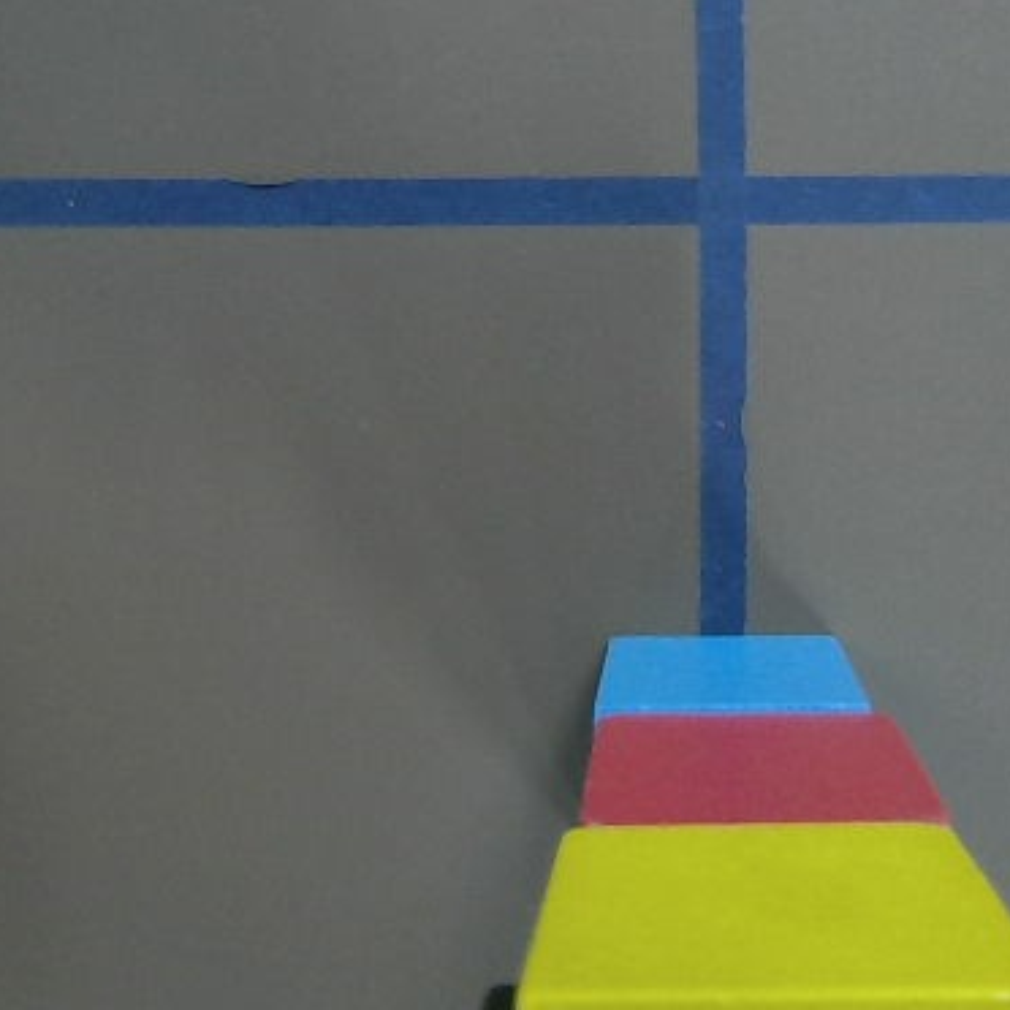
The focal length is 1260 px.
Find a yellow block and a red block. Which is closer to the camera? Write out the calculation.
Yellow block: at (674, 916), depth ≈ 13.9 cm
Red block: at (663, 767), depth ≈ 18.6 cm
Compare the depths: 13.9 < 18.6
Closer: yellow block
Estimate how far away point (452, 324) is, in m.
0.264
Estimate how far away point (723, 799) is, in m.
0.173
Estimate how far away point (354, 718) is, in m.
0.268
